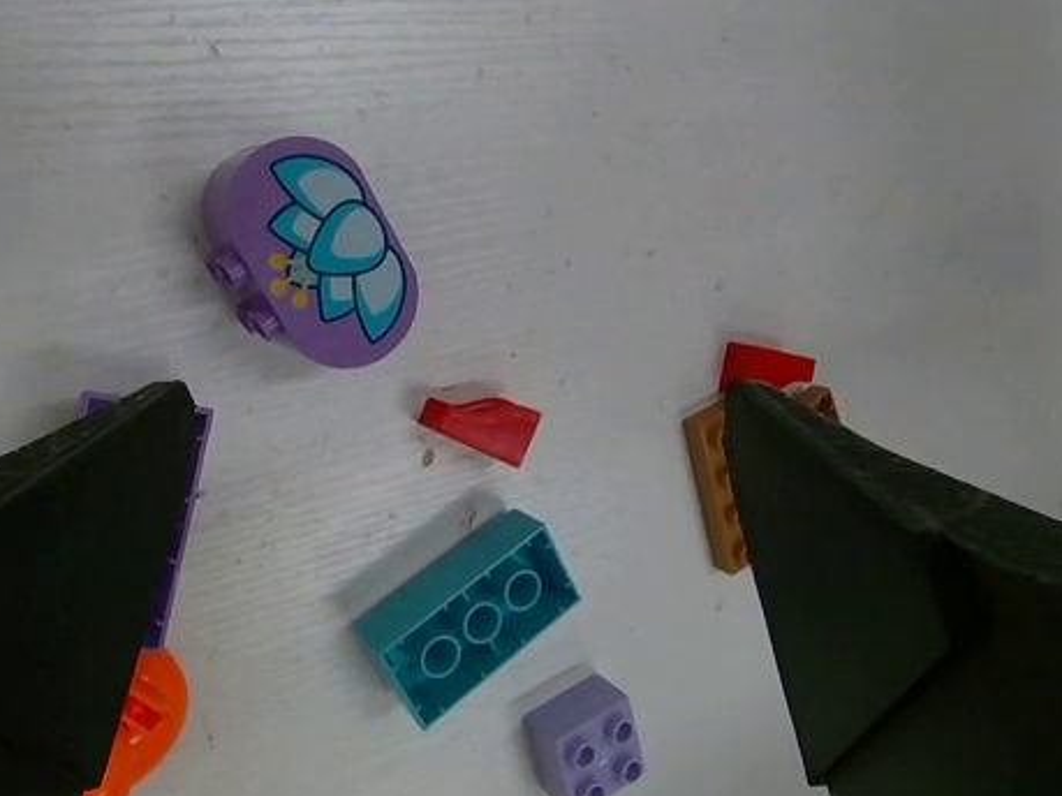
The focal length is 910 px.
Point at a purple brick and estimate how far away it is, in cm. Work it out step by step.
Pixel: (581, 730)
Opposite edges: (558, 697), (614, 790)
Span in the image = √((614 - 558)² + (790 - 697)²) = 109 px
Actual span ≈ 3.6 cm
Depth = focal length × actual span / span in the image = 910 × 3.6 / 109 = 30.1 cm
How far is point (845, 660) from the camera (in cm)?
10.2
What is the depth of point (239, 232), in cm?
22.2
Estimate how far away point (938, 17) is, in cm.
38.5
